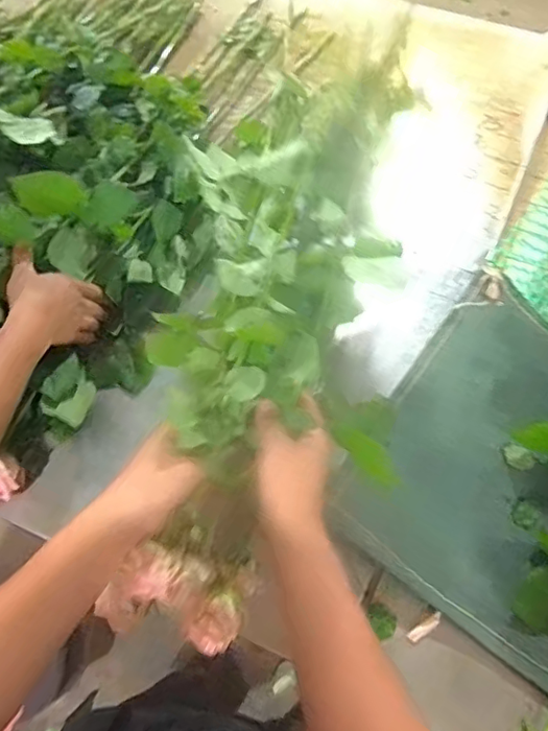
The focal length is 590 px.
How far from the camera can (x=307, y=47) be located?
0.948m

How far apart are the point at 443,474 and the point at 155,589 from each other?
29.8 cm

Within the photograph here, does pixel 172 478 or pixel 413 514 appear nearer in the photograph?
pixel 172 478

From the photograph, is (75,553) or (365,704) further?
(75,553)

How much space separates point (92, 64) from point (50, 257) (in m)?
0.331

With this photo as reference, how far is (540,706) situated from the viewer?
51.4cm

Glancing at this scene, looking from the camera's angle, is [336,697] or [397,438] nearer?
[336,697]

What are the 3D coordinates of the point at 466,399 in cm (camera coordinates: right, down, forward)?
(19.9, 3.7, 60.2)

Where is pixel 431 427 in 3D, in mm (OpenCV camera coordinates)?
(160, 65, 589)

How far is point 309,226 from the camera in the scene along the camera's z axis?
0.538 meters

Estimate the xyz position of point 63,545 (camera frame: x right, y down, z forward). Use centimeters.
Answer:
(-15.6, 13.5, 43.1)

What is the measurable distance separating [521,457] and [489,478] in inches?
1.65

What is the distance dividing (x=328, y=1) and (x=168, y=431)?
848mm

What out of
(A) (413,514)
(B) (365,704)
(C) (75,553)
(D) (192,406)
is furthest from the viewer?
(A) (413,514)

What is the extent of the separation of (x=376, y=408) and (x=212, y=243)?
0.323 metres

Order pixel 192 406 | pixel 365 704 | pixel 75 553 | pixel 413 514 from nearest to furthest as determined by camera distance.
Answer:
pixel 365 704
pixel 75 553
pixel 192 406
pixel 413 514

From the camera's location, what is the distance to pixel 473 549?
1.863 ft

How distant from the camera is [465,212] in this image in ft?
2.674

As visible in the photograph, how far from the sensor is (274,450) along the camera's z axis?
1.577 feet

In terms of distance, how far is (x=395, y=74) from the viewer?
58.9cm

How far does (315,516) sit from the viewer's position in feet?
1.491

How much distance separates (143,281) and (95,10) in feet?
1.733

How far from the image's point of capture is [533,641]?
1.750 ft
